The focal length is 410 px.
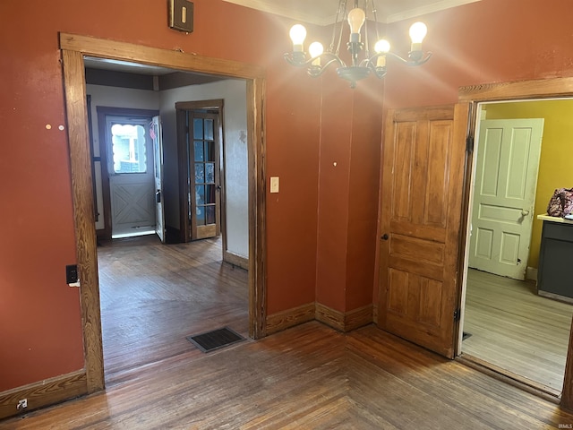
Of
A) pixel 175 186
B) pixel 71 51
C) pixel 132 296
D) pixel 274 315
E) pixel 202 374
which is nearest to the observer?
pixel 71 51

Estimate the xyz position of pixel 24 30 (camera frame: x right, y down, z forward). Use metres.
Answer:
(-1.45, -1.02, 2.26)

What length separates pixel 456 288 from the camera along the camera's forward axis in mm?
3188

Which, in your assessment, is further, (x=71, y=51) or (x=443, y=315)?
(x=443, y=315)

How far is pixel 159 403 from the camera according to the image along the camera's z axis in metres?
2.64

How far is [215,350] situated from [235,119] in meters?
3.16

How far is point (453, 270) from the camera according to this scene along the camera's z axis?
125 inches

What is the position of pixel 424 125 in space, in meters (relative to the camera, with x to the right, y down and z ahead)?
(1.09, -0.70, 3.24)

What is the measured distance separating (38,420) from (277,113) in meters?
2.69

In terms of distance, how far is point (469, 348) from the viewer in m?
3.42

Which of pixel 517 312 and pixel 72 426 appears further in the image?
pixel 517 312

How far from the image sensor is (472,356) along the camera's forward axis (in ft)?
10.7

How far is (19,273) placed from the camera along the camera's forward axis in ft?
7.91

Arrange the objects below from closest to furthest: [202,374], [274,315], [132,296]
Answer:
[202,374] → [274,315] → [132,296]

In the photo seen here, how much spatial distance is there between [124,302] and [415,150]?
130 inches

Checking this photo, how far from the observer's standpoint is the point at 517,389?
2.87m

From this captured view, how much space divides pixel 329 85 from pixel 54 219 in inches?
94.8

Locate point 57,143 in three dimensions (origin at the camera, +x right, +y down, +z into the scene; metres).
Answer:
(-1.36, -0.42, 2.44)

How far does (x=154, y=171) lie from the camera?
7520 millimetres

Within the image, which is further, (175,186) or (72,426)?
(175,186)

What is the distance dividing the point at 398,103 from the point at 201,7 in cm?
173

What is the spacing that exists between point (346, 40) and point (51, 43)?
222 centimetres

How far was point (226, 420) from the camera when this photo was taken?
8.16ft
